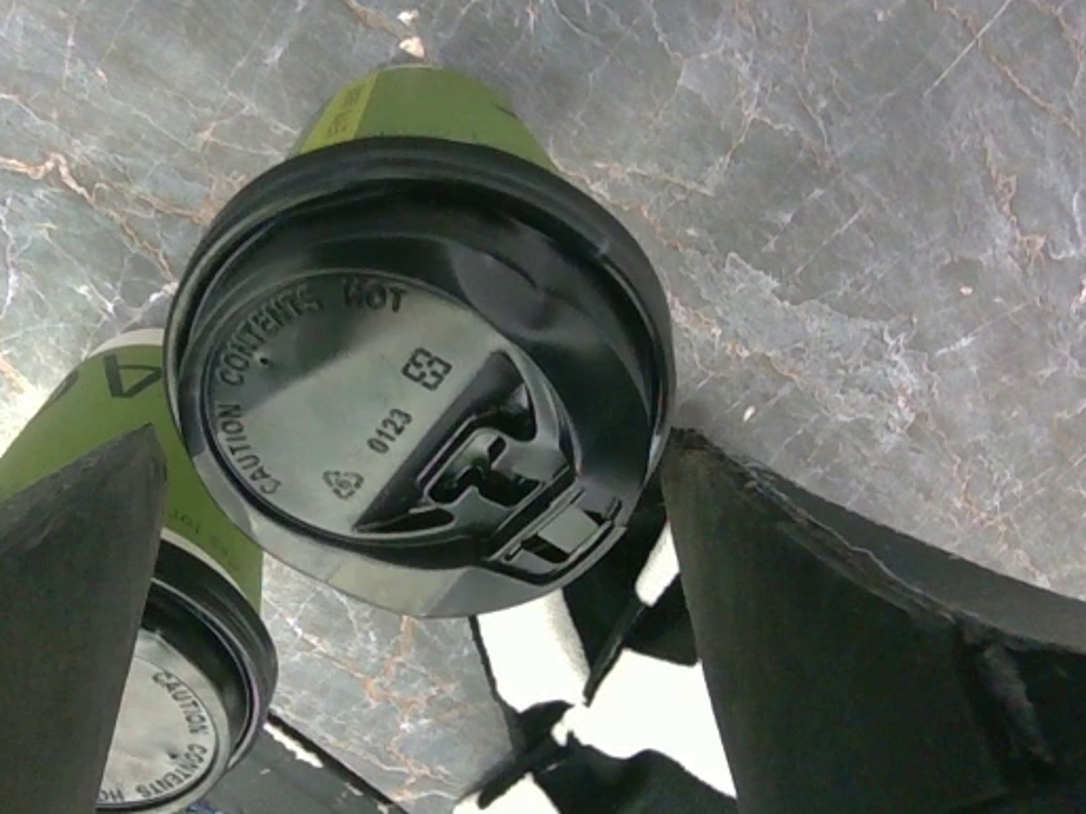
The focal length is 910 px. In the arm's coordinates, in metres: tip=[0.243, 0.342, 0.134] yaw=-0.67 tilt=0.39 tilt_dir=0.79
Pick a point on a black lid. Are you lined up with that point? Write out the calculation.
Black lid: at (422, 340)
Going straight down, the gripper lands at: (410, 431)
Gap right in the image ≈ 0.003 m
Gap up in the image ≈ 0.017 m
Image right, in the arm's axes = (cos(yaw), sin(yaw)) = (cos(-0.67), sin(-0.67)) = (0.784, -0.621)
Image up, in the arm's axes = (-sin(yaw), cos(yaw)) = (0.621, 0.784)
Move = gap right · image right + gap up · image up = 0.003 · (0.784, -0.621) + 0.017 · (0.621, 0.784) = (0.013, 0.011) m
New position = tip + move = (0.243, 0.342) + (0.013, 0.011) = (0.256, 0.353) m
Length of the move = √(0.013² + 0.011²) = 0.017 m
Lined up (within 0.02 m)? 0.017 < 0.02, so yes
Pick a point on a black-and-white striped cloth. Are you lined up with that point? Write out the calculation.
Black-and-white striped cloth: at (614, 774)
Going straight down, the gripper lands at: (410, 431)
Gap right in the image ≈ 0.078 m
Gap up in the image ≈ -0.220 m
Image right, in the arm's axes = (cos(yaw), sin(yaw)) = (cos(-0.67), sin(-0.67)) = (0.784, -0.621)
Image up, in the arm's axes = (-sin(yaw), cos(yaw)) = (0.621, 0.784)
Move = gap right · image right + gap up · image up = 0.078 · (0.784, -0.621) + (-0.220) · (0.621, 0.784) = (-0.075, -0.221) m
New position = tip + move = (0.243, 0.342) + (-0.075, -0.221) = (0.168, 0.121) m
Length of the move = √((-0.075)² + (-0.221)²) = 0.233 m
Lined up (within 0.02 m)? 0.233 ≥ 0.02, so no
